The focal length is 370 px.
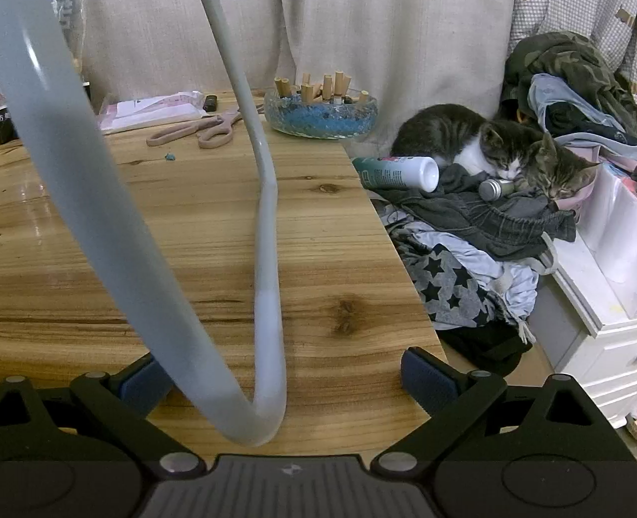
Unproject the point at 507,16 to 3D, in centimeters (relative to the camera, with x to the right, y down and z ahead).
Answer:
(34.7, -43.1, 49.6)

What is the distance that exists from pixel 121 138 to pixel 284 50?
331 millimetres

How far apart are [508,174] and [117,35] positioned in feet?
2.224

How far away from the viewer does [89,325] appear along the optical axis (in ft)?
0.547

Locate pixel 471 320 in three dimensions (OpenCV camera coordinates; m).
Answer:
(0.171, 0.066, 0.384)

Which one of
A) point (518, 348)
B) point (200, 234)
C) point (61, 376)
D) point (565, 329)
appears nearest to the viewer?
point (61, 376)

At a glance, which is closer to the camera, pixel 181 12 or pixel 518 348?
pixel 518 348

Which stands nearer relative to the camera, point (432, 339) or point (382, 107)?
point (432, 339)

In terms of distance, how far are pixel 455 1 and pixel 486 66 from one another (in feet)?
0.434

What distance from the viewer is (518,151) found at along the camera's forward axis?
18.34 inches

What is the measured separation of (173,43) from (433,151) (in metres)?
0.472

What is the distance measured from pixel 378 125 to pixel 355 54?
12.8 cm

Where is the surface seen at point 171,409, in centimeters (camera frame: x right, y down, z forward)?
(-5.9, 6.1, 13.4)

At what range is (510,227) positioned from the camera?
44.3cm

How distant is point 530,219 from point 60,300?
51.1 cm

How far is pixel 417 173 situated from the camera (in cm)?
46.3

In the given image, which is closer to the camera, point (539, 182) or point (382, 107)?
point (539, 182)

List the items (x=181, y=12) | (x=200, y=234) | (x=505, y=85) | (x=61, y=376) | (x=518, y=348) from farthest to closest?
1. (x=505, y=85)
2. (x=181, y=12)
3. (x=518, y=348)
4. (x=200, y=234)
5. (x=61, y=376)

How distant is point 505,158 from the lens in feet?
1.556

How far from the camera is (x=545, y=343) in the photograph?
1.449 ft

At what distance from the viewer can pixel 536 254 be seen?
0.444m

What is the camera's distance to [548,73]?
19.41 inches

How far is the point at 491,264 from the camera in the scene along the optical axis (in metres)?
0.431
